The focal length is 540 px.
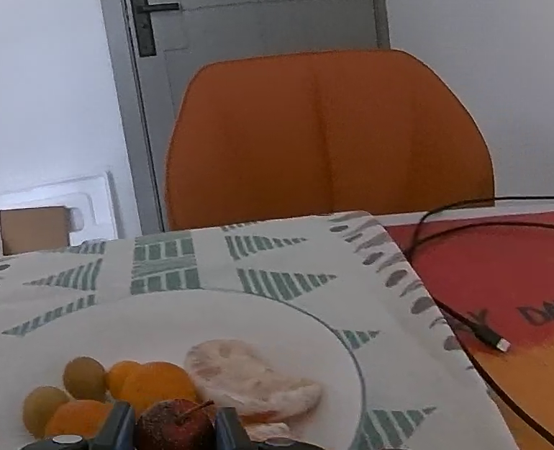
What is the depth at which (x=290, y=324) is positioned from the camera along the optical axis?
292mm

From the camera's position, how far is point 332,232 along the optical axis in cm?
50.7

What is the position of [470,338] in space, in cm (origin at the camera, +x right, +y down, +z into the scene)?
(13.1, 7.1, 33.9)

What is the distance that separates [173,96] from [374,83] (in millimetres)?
989

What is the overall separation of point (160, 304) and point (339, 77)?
1.926 ft

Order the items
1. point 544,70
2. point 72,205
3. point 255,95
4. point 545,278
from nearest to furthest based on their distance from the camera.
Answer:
point 545,278, point 255,95, point 544,70, point 72,205

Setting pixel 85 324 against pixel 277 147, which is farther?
pixel 277 147

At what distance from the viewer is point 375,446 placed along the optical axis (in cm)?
24.3

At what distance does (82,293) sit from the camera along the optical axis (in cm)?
42.0

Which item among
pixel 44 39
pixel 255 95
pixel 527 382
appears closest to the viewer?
pixel 527 382

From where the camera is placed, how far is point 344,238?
0.492 m

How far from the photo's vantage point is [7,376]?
266mm

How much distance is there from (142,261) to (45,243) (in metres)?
1.353

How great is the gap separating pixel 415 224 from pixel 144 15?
1333 millimetres

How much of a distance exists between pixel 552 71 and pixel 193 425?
1036 millimetres

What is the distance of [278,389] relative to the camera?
0.823ft

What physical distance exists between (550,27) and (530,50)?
0.091 metres

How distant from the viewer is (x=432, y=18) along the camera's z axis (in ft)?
4.497

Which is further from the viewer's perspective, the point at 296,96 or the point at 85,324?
the point at 296,96

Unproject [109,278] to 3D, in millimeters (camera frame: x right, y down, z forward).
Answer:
(-142, 44, 441)

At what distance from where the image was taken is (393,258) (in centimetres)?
41.0

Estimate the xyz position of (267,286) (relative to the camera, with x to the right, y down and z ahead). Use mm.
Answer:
(-7, 47, 412)
